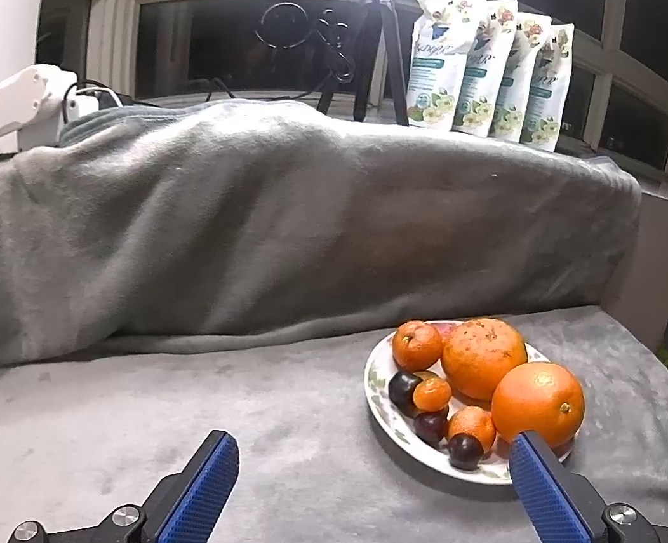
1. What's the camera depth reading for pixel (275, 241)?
Approximately 33 cm.
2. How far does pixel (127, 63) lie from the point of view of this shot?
Approximately 84 cm.
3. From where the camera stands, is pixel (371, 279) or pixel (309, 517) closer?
Pixel (309, 517) is nearer the lens.
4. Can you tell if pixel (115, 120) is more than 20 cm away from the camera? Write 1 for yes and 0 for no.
1
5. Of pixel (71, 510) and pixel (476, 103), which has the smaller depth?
Pixel (71, 510) sits closer.
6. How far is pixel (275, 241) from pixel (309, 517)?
They're about 22 cm apart.
